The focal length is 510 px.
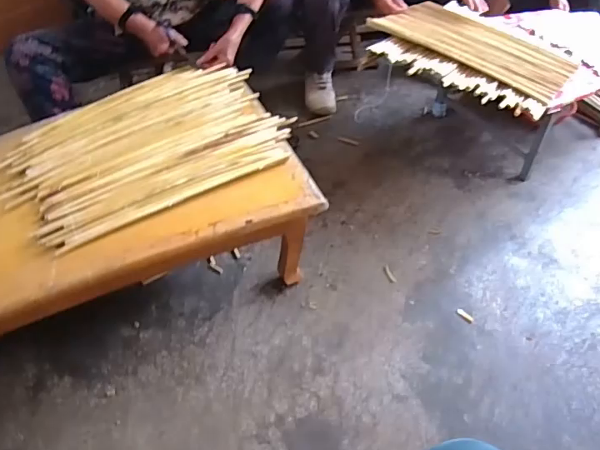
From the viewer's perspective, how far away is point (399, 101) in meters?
1.615

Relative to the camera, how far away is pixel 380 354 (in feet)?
3.170

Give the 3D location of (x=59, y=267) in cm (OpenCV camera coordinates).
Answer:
(-40.1, 5.6, 78.5)

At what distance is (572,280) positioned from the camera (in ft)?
3.697

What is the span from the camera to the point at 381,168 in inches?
54.80

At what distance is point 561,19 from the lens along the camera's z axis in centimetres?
160.2

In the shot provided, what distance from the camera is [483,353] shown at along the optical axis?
97.7 cm

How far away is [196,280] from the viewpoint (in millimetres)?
1083

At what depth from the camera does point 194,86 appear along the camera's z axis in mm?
1166

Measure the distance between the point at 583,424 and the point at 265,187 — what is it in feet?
2.513

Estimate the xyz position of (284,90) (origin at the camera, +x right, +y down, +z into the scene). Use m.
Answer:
(-0.063, -0.476, 1.764)

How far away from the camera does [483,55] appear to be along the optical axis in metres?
1.182

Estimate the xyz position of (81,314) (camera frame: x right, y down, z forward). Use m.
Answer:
(-0.468, 0.173, 1.007)

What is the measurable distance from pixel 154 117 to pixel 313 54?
55.0 cm
